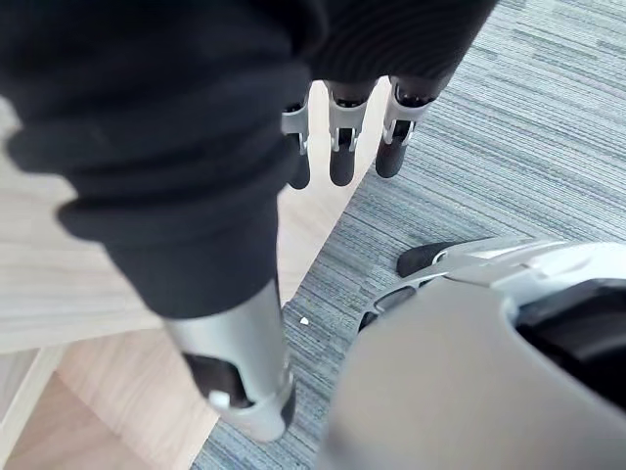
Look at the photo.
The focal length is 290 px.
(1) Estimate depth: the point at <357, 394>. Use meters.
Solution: 0.111 m from the camera.
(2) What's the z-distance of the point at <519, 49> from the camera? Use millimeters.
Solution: 583 mm from the camera.
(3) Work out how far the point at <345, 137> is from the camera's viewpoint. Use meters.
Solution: About 0.152 m.
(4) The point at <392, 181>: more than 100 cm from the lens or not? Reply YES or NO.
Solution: NO
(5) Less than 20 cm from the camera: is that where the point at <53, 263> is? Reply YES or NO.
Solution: YES
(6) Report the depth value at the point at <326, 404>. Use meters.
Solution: Roughly 0.580 m.
